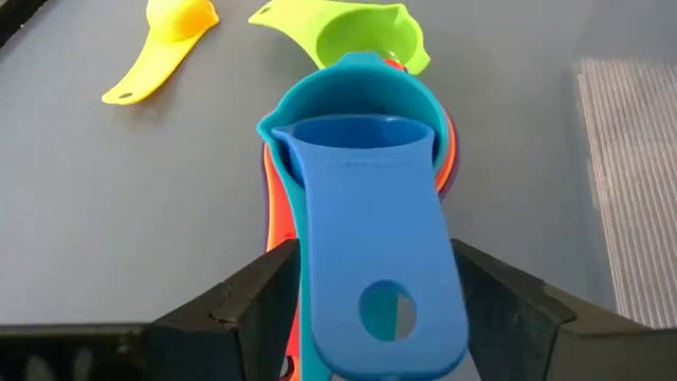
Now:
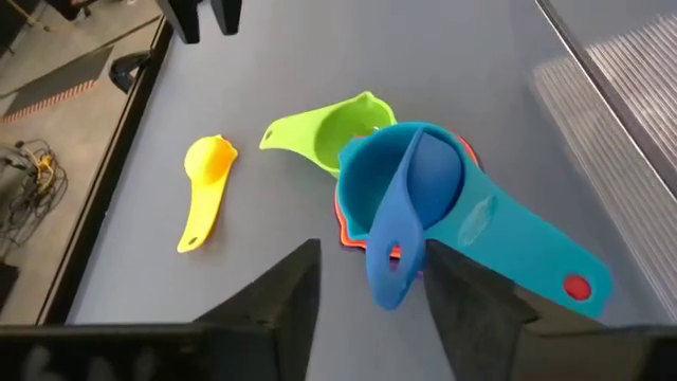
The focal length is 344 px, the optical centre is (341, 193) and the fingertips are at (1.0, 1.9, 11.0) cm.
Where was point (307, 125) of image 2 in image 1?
[315, 15]
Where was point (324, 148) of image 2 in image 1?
[328, 49]
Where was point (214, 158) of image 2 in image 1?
[188, 14]
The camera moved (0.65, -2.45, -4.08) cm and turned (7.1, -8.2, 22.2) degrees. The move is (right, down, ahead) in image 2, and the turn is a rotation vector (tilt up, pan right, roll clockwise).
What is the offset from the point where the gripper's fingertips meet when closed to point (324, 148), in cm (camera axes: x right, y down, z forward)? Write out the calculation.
In image 1: (328, 49)
Lens distortion: small
Without the rotation = (328, 49) rotated by (-7.1, 8.2, -22.2) degrees = (333, 102)
Parallax in y = 102 − 148 = -46 px
Pixels from centre = 102 − 193 = -91 px
Depth = (focal length × move down − pixels from centre × move ahead) / parallax = (344 × (-2.45) − (-91) × (-4.08)) / (-46) = (-842.8 − 371.28) / (-46) = -1214.08 / (-46) = 26.4 cm
Right of the camera = (x − centre x) × depth / focal length = (324 − 341) × 26.4 / 344 = -1.3 cm
Down from the camera = (y − centre y) × depth / focal length = (148 − 193) × 26.4 / 344 = -3.5 cm
Offset = (right, down, depth) − fingertips = (-1.3, -3.5, 26.4) − (1.0, 1.9, 11.0) = (-2.3, -5.4, 15.4) cm
Would the fingertips close on that exact spot? no
